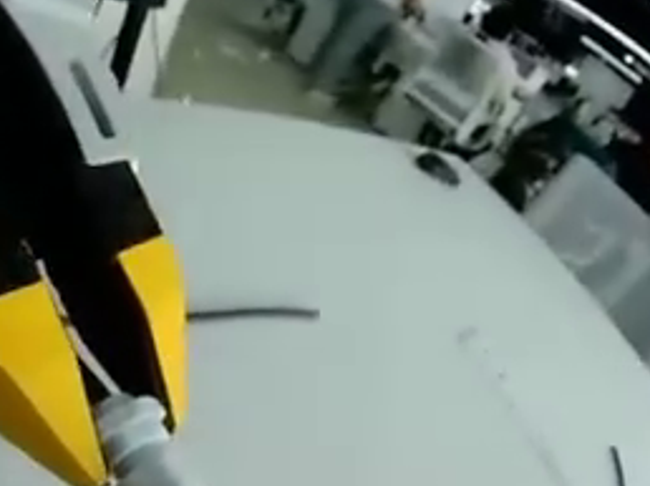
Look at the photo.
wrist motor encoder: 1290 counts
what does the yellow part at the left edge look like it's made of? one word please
plastic
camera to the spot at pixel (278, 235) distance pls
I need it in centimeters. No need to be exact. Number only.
55
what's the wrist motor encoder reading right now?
the wrist motor encoder reads 1290 counts.
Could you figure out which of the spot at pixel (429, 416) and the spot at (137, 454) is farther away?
spot at pixel (429, 416)
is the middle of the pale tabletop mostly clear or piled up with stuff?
mostly clear
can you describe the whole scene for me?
a yellow and black gripper is on the left, over a pale table with a few dark, thin pieces on it. the background is a blurry, cluttered room with equipment and bright lights at the top right. the view is tilted.
